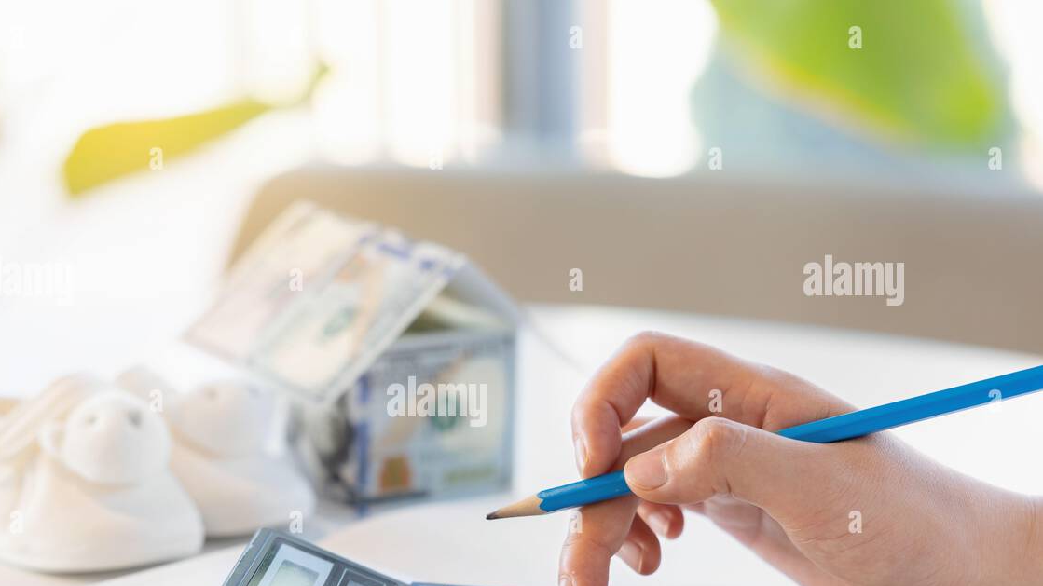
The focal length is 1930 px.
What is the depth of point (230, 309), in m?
0.768
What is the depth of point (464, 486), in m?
0.750
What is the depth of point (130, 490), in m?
0.680
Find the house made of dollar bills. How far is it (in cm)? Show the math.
Position in the image: (375, 354)
Opposite edges: (251, 247), (510, 472)
Apparent span = sqrt((510 - 251)^2 + (472 - 247)^2) = 343 px
Real span: about 13.3 cm
Depth = focal length * real span / apparent span = 1930 * 13.3 / 343 = 74.8 cm
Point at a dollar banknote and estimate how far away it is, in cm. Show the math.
Position in the image: (320, 301)
Opposite edges: (201, 347), (448, 250)
Apparent span = sqrt((448 - 201)^2 + (347 - 250)^2) = 265 px
Real span: about 10.4 cm
Depth = focal length * real span / apparent span = 1930 * 10.4 / 265 = 75.7 cm
